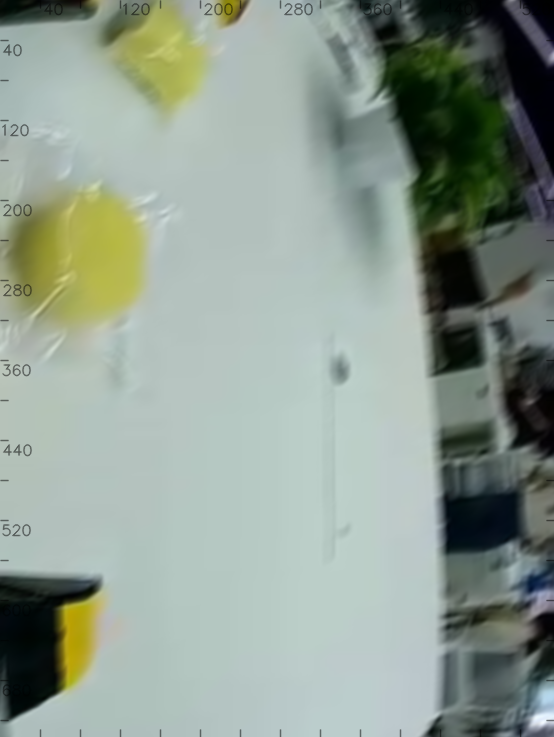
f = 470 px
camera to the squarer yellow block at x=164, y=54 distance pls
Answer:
31.5 centimetres.
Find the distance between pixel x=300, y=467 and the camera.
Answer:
48.8 centimetres.
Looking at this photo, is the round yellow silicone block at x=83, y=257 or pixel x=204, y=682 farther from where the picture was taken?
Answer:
Pixel x=204, y=682.
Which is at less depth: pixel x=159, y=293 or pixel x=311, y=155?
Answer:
Pixel x=159, y=293.
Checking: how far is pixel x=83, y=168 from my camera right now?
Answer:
28.3 centimetres.
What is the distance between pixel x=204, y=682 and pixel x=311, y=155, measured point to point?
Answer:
69.0 centimetres.
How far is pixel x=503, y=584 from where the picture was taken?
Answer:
254.9 centimetres.
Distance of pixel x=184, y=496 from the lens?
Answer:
32.9 centimetres.
